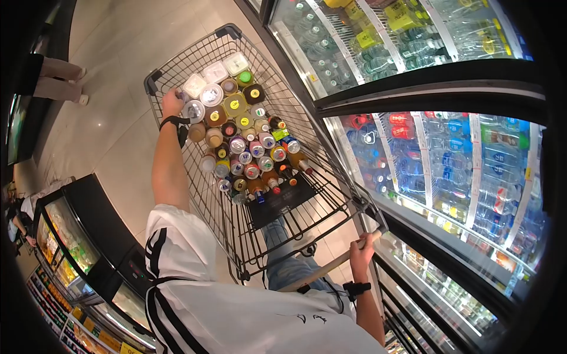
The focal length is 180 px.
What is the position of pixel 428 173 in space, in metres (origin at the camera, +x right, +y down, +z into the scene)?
(0.651, 0.010, 0.587)

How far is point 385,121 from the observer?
778mm

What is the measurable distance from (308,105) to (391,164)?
1.884 ft

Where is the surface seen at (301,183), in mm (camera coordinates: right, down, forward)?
(90, 47, 705)

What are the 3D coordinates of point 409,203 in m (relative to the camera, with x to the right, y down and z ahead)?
(0.757, 0.186, 0.833)

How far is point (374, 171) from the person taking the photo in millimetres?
1034

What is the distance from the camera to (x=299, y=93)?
97.7 centimetres

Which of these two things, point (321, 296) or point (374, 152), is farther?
point (374, 152)

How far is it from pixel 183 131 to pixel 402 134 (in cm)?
87.2

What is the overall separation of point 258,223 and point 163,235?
45.0 cm

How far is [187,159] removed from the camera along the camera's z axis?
560 mm

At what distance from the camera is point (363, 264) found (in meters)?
0.432

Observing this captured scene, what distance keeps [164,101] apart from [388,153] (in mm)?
994

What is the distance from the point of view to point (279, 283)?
1.845 feet

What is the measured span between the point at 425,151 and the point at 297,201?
0.570 metres

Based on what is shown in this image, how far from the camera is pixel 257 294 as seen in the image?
0.231 meters

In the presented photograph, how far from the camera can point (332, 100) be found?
0.799 metres

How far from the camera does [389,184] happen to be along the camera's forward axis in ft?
3.302

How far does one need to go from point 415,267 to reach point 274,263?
4.311ft
